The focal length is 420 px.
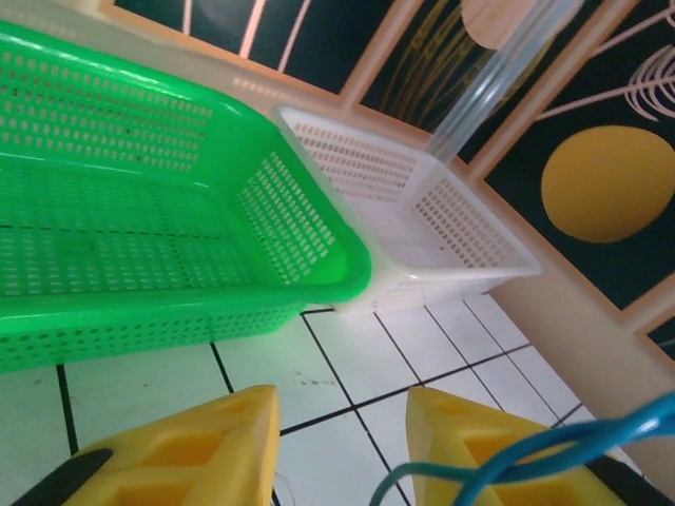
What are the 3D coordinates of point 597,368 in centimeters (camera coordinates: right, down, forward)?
(39.0, 16.8, 61.5)

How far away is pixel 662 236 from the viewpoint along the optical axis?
0.57m

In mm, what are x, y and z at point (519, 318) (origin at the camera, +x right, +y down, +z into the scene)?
(310, 107, 699)

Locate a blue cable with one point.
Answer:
[547,455]

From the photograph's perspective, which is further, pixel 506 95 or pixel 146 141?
pixel 506 95

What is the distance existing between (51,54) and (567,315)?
713 mm

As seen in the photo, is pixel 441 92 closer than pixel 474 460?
No

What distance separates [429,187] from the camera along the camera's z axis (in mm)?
676

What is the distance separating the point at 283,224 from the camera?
0.40m

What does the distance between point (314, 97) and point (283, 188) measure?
0.25 m

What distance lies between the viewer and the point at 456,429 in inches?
2.77

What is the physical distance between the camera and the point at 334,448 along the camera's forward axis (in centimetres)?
30.8

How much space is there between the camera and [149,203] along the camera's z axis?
0.38 metres

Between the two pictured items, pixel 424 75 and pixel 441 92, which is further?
pixel 441 92

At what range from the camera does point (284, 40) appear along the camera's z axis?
50.8 cm

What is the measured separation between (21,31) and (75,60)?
3.5 cm

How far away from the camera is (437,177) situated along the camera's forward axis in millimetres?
670

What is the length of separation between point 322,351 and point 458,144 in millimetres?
558
